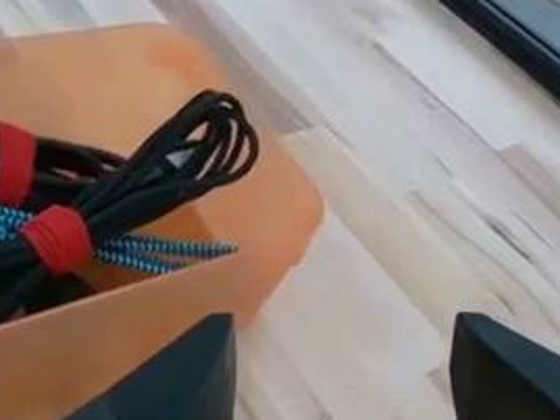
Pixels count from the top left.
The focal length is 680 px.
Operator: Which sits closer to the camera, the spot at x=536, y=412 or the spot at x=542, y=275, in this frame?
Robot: the spot at x=536, y=412
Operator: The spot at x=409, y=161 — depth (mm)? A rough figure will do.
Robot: 388 millimetres
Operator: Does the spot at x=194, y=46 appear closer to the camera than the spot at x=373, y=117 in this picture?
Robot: yes
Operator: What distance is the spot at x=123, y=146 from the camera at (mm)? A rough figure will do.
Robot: 338 millimetres
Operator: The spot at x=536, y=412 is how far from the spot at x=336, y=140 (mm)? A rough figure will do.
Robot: 313 millimetres
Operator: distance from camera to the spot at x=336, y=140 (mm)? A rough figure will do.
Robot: 383 millimetres
